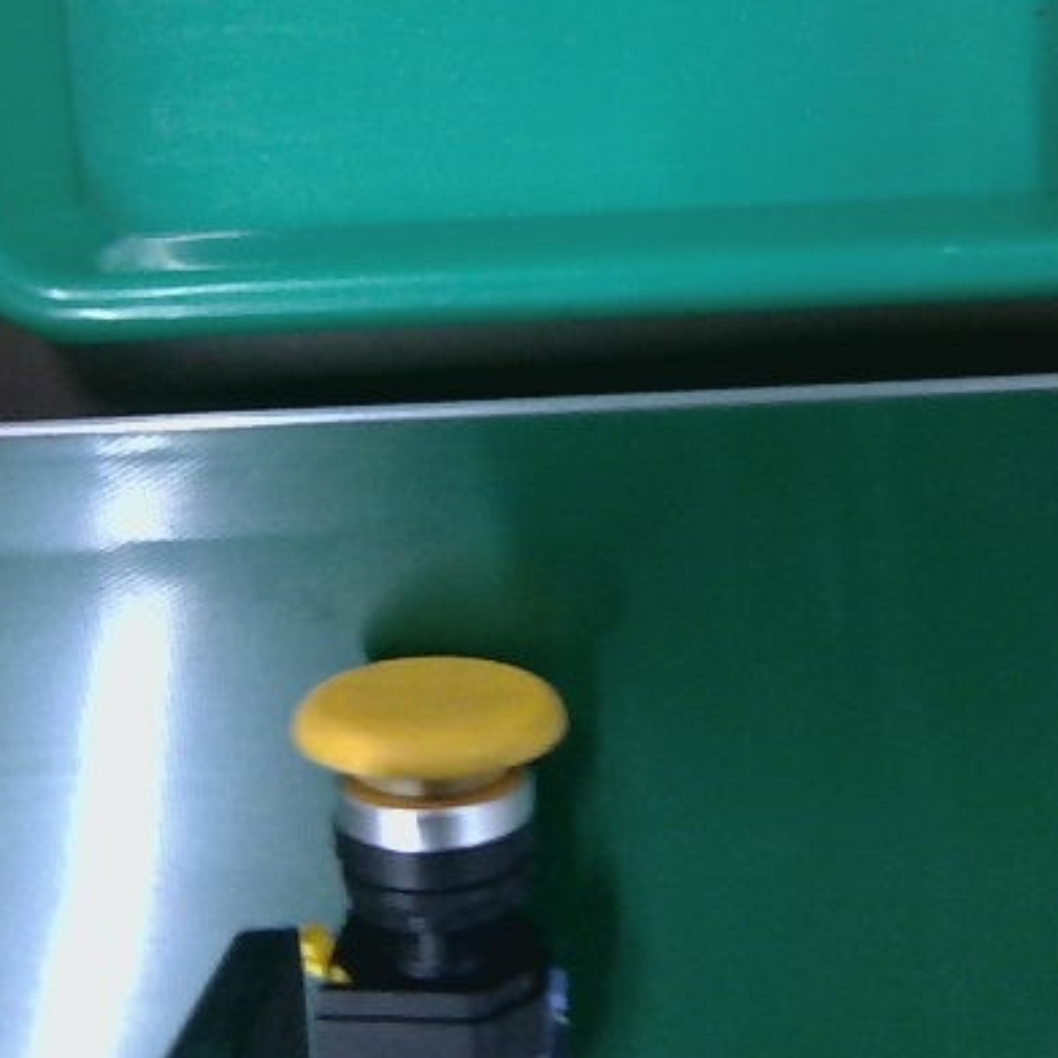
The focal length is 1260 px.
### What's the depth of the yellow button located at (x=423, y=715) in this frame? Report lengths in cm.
17.2

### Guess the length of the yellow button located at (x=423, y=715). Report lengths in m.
0.037

